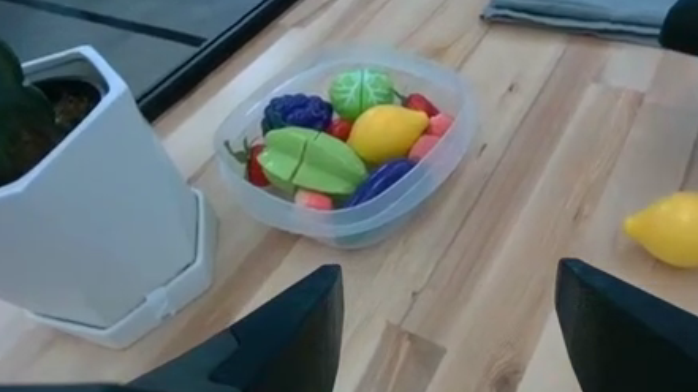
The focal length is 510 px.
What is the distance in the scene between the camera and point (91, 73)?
1.040 ft

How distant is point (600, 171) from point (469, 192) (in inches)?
3.68

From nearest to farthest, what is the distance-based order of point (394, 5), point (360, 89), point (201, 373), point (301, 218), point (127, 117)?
point (201, 373) → point (127, 117) → point (301, 218) → point (360, 89) → point (394, 5)

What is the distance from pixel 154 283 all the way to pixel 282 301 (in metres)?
0.272

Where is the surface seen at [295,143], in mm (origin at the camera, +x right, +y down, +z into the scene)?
(-37, -37, 366)

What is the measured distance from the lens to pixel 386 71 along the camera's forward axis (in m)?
0.410

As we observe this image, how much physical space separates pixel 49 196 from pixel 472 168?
0.263 m

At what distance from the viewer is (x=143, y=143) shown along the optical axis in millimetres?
301

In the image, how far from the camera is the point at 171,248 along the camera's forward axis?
33.4 centimetres

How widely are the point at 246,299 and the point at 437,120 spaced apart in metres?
0.184

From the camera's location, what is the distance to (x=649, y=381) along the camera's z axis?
0.069 m

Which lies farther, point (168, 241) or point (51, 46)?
point (51, 46)

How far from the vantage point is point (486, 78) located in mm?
442

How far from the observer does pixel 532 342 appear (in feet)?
0.916

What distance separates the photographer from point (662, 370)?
66 mm

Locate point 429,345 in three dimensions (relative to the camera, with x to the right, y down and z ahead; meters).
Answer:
(0.047, 0.087, 0.294)

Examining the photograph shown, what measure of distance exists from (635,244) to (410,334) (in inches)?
5.93

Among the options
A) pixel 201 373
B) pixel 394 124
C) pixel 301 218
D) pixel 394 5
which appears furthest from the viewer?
pixel 394 5

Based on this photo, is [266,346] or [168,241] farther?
[168,241]

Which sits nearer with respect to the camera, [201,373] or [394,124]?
[201,373]

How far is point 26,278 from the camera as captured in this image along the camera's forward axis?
292 mm

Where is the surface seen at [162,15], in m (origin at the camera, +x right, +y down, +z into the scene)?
(-0.933, -0.914, 2.672)
